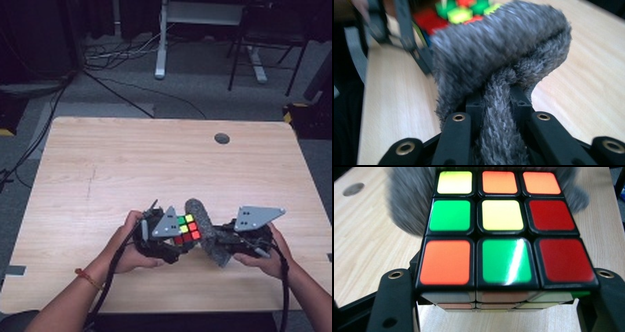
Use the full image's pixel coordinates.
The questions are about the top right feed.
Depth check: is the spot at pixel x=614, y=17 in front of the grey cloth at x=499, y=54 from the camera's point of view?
nope
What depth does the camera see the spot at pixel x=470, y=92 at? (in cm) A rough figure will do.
approx. 9 centimeters
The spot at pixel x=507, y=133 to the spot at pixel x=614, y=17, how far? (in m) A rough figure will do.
approx. 0.53 meters
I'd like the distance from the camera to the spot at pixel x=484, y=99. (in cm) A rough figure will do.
approx. 8 centimeters
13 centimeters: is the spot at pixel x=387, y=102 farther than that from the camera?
yep
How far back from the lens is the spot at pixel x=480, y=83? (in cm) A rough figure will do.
approx. 9 centimeters
